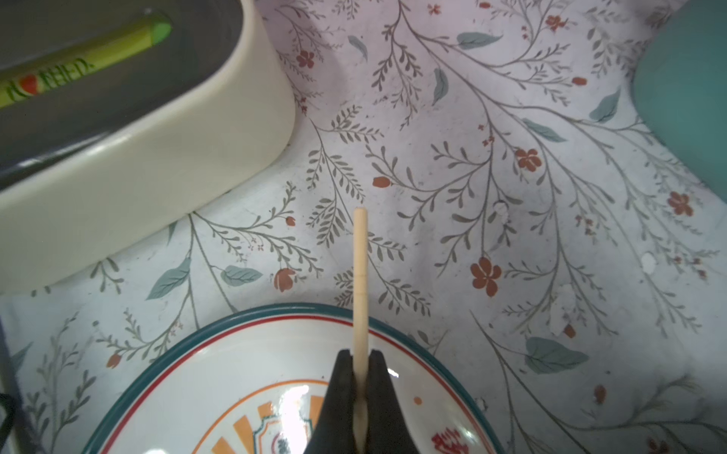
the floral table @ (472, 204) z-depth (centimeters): 16
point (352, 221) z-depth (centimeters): 16
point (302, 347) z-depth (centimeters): 13
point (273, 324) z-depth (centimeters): 12
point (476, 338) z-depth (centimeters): 14
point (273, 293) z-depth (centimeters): 15
